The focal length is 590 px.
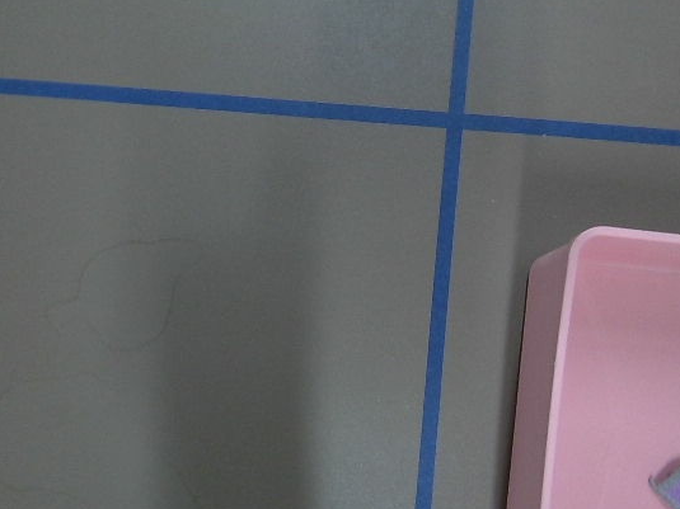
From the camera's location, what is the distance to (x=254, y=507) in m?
0.37

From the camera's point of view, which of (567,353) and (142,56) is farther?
(142,56)

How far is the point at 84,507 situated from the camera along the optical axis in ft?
1.23

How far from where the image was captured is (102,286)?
38.1 centimetres

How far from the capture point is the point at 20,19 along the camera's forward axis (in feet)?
1.28

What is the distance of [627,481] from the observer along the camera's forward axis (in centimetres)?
35.4

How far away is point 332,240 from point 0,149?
221 mm

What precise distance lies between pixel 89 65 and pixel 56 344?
0.18 m

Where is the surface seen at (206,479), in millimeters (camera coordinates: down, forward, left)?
(142, 372, 84)

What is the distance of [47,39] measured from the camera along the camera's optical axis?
1.276 ft

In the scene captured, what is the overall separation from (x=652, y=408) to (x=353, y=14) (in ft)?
1.02

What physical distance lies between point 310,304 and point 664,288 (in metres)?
0.22

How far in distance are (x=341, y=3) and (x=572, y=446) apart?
315 mm

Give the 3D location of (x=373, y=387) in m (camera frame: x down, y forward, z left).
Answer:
(0.084, 0.368, -0.021)

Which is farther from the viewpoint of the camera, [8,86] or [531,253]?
[8,86]

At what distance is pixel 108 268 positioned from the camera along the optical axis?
15.00 inches

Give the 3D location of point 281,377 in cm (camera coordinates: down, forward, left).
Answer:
(7.8, 37.2, 3.7)

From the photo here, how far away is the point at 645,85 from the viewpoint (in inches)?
14.40

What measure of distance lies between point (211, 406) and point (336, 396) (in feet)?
0.26

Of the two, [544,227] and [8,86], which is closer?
[544,227]

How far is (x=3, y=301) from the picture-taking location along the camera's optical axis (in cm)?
38.4
